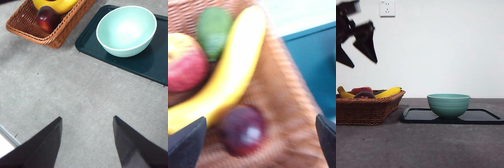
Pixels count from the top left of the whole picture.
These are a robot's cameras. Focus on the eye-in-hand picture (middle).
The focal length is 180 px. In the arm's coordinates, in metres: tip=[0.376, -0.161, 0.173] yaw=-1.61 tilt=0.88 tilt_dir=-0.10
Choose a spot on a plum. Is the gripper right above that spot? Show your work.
Plum: at (243, 129)
Spot straight below the gripper: (257, 143)
Gap right in the picture: about -0.015 m
Gap up in the picture: about 0.011 m
Picture right, in the arm's axes = (cos(yaw), sin(yaw)) = (cos(-1.61), sin(-1.61)) = (-0.039, -0.999)
Picture up, in the arm's axes = (-sin(yaw), cos(yaw)) = (0.999, -0.039)
Move = gap right * picture right + gap up * picture up = -0.015 * (-0.039, -0.999) + 0.011 * (0.999, -0.039) = (0.012, 0.015) m
Target = tip + move = (0.376, -0.161) + (0.012, 0.015) = (0.388, -0.146) m
Distance to move = sqrt(0.012^2 + 0.015^2) = 0.019 m
Lined up (within 0.02 m)? 0.019 < 0.02, so yes
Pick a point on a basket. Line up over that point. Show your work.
Basket: at (291, 113)
Spot straight below the gripper: (257, 143)
Gap right in the picture: about 0.044 m
Gap up in the picture: about 0.041 m
Picture right, in the arm's axes = (cos(yaw), sin(yaw)) = (cos(-1.61), sin(-1.61)) = (-0.039, -0.999)
Picture up, in the arm's axes = (-sin(yaw), cos(yaw)) = (0.999, -0.039)
Move = gap right * picture right + gap up * picture up = 0.044 * (-0.039, -0.999) + 0.041 * (0.999, -0.039) = (0.039, -0.046) m
Target = tip + move = (0.376, -0.161) + (0.039, -0.046) = (0.415, -0.207) m
Distance to move = sqrt(0.039^2 + (-0.046)^2) = 0.060 m
Lined up to begin with (within 0.02 m)? 0.060 >= 0.02, so no
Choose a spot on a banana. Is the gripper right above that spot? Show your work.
Banana: at (227, 76)
Spot straight below the gripper: (257, 143)
Gap right in the picture: about -0.038 m
Gap up in the picture: about 0.079 m
Picture right, in the arm's axes = (cos(yaw), sin(yaw)) = (cos(-1.61), sin(-1.61)) = (-0.039, -0.999)
Picture up, in the arm's axes = (-sin(yaw), cos(yaw)) = (0.999, -0.039)
Move = gap right * picture right + gap up * picture up = -0.038 * (-0.039, -0.999) + 0.079 * (0.999, -0.039) = (0.080, 0.035) m
Target = tip + move = (0.376, -0.161) + (0.080, 0.035) = (0.456, -0.126) m
Distance to move = sqrt(0.080^2 + 0.035^2) = 0.087 m
Lined up (within 0.02 m)? 0.087 >= 0.02, so no
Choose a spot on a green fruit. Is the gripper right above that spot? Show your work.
Green fruit: at (213, 31)
Spot straight below the gripper: (257, 143)
Gap right in the picture: about -0.061 m
Gap up in the picture: about 0.141 m
Picture right, in the arm's axes = (cos(yaw), sin(yaw)) = (cos(-1.61), sin(-1.61)) = (-0.039, -0.999)
Picture up, in the arm's axes = (-sin(yaw), cos(yaw)) = (0.999, -0.039)
Move = gap right * picture right + gap up * picture up = -0.061 * (-0.039, -0.999) + 0.141 * (0.999, -0.039) = (0.143, 0.055) m
Target = tip + move = (0.376, -0.161) + (0.143, 0.055) = (0.519, -0.106) m
Distance to move = sqrt(0.143^2 + 0.055^2) = 0.153 m
Lined up (within 0.02 m)? 0.153 >= 0.02, so no
